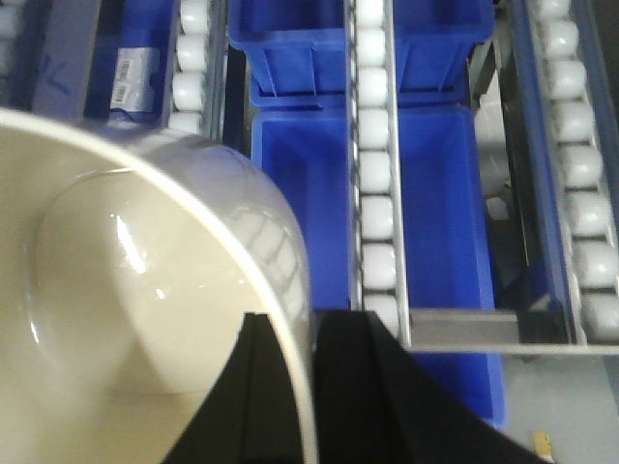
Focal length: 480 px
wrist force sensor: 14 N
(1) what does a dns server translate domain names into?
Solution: ip addresses
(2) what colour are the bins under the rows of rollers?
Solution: the bins are blue.
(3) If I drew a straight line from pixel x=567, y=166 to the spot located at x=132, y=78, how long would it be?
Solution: It's about 88.8 centimeters.
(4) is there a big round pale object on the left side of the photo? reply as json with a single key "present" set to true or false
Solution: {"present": true}
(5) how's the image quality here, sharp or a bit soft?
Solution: a bit soft and grainy
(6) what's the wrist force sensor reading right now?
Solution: the wrist force sensor reads 14 N.
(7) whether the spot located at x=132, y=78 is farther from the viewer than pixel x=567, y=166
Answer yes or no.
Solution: yes
